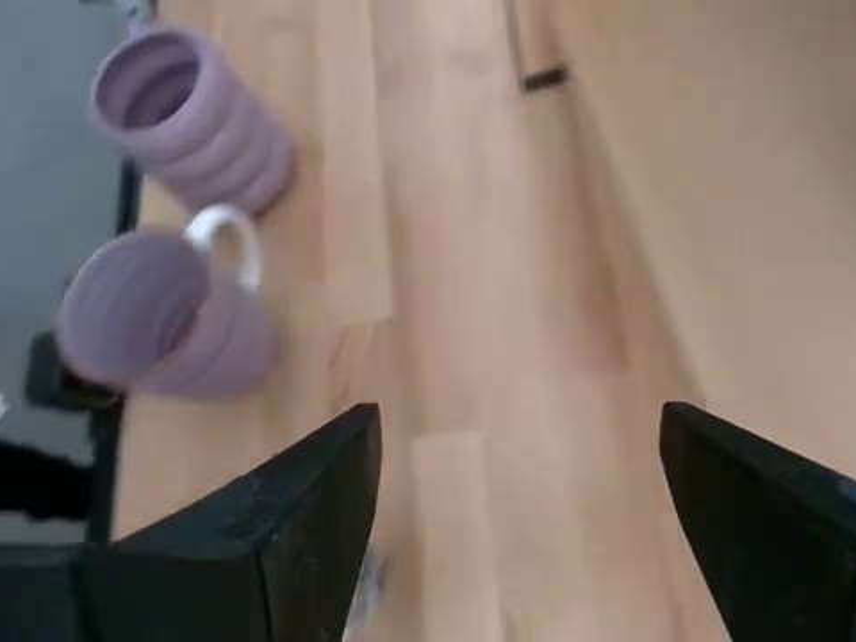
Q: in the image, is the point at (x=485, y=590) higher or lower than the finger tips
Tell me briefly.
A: In the image, the point at (x=485, y=590) appears lower than the finger tips.
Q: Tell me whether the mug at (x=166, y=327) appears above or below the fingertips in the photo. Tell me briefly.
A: In the photo, the mug at (x=166, y=327) is above the fingertips.
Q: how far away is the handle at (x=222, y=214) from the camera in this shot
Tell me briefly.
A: Approximately 32.6 centimetres.
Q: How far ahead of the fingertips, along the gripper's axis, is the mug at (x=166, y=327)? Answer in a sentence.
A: I'd say 23.5 centimetres.
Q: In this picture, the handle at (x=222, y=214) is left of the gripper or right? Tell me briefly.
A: Left, that's it.
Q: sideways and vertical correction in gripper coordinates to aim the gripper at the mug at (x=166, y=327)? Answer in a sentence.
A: The gripper should go 20.0 centimetres to the left and 6.9 centimetres down.
